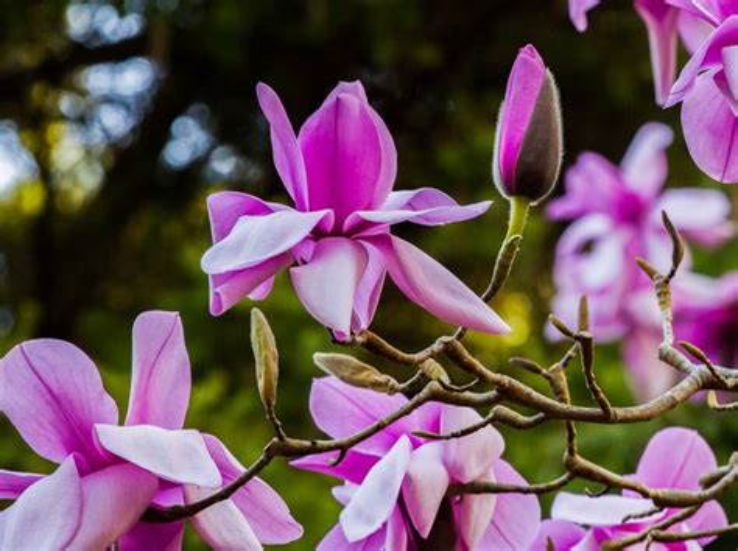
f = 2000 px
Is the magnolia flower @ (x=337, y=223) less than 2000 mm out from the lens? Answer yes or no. yes
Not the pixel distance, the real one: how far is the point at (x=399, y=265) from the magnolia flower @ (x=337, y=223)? 40 mm
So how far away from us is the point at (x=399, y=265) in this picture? 1002 mm
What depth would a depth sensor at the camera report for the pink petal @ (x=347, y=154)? 1009 mm
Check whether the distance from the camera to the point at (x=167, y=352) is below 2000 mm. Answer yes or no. yes
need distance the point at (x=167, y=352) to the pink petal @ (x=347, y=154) 136 mm
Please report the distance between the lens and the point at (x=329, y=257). 991 mm
